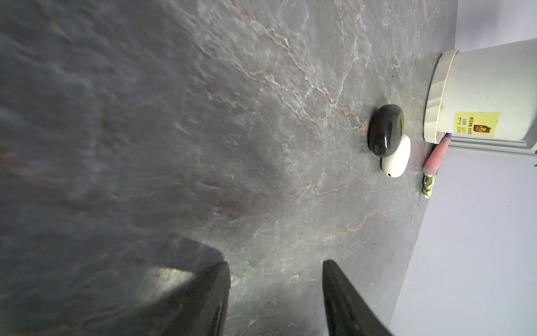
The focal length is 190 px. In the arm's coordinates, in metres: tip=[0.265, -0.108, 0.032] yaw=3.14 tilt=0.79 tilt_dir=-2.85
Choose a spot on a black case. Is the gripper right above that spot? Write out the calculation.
Black case: at (384, 129)
Spot straight below the gripper: (248, 253)
Error right in the picture: about 0.146 m
Error up in the picture: about 0.058 m
Picture right, in the arm's axes = (cos(yaw), sin(yaw)) = (cos(3.14), sin(3.14)) = (-1.000, 0.002)
Picture up, in the arm's axes = (-sin(yaw), cos(yaw)) = (-0.002, -1.000)
Move = error right * picture right + error up * picture up = 0.146 * (-1.000, 0.002) + 0.058 * (-0.002, -1.000) = (-0.146, -0.058) m
Goal = tip + move = (0.265, -0.108) + (-0.146, -0.058) = (0.119, -0.166) m
Length of the move = sqrt((-0.146)^2 + (-0.058)^2) = 0.157 m
Lined up (within 0.02 m)? 0.157 >= 0.02, so no
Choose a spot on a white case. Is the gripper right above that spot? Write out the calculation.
White case: at (396, 160)
Spot straight below the gripper: (248, 253)
Error right in the picture: about 0.197 m
Error up in the picture: about 0.022 m
Picture right, in the arm's axes = (cos(yaw), sin(yaw)) = (cos(3.14), sin(3.14)) = (-1.000, 0.002)
Picture up, in the arm's axes = (-sin(yaw), cos(yaw)) = (-0.002, -1.000)
Move = error right * picture right + error up * picture up = 0.197 * (-1.000, 0.002) + 0.022 * (-0.002, -1.000) = (-0.197, -0.022) m
Goal = tip + move = (0.265, -0.108) + (-0.197, -0.022) = (0.068, -0.130) m
Length of the move = sqrt((-0.197)^2 + (-0.022)^2) = 0.198 m
Lined up (within 0.02 m)? 0.198 >= 0.02, so no
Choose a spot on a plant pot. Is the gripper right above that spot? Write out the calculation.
Plant pot: at (479, 93)
Spot straight below the gripper: (248, 253)
Error right in the picture: about 0.394 m
Error up in the picture: about 0.098 m
Picture right, in the arm's axes = (cos(yaw), sin(yaw)) = (cos(3.14), sin(3.14)) = (-1.000, 0.002)
Picture up, in the arm's axes = (-sin(yaw), cos(yaw)) = (-0.002, -1.000)
Move = error right * picture right + error up * picture up = 0.394 * (-1.000, 0.002) + 0.098 * (-0.002, -1.000) = (-0.394, -0.097) m
Goal = tip + move = (0.265, -0.108) + (-0.394, -0.097) = (-0.129, -0.205) m
Length of the move = sqrt((-0.394)^2 + (-0.097)^2) = 0.406 m
Lined up (within 0.02 m)? 0.406 >= 0.02, so no
